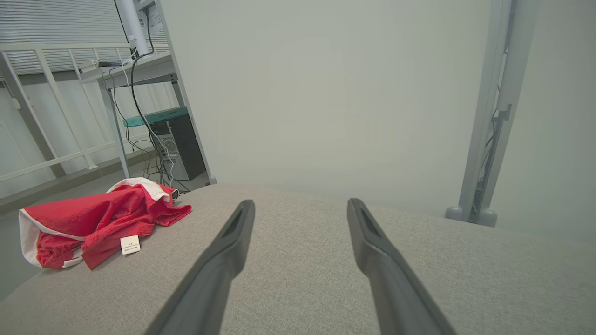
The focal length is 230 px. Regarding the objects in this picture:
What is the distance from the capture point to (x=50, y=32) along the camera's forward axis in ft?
4.536

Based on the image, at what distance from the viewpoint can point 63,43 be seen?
59.88 inches

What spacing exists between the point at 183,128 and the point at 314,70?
4.382ft

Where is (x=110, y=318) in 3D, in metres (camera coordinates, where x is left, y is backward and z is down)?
(0.225, -0.266, 0.160)

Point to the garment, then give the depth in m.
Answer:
[93, 223], 0.382 m

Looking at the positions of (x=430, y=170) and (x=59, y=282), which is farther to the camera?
(x=430, y=170)

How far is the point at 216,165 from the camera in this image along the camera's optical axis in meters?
1.013

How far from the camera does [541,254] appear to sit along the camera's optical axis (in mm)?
273

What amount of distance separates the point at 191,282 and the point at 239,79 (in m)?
0.821

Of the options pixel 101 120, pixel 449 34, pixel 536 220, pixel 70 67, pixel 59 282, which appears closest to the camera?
pixel 59 282

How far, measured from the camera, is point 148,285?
301mm

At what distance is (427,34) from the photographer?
0.488 m

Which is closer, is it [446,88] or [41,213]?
[41,213]

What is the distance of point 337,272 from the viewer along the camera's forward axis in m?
0.276

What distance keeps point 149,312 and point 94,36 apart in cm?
242.0

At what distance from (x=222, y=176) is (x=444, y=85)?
0.865m

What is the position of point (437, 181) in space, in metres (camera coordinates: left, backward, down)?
(-0.371, -0.600, -0.012)

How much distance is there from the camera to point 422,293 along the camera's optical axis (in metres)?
0.063
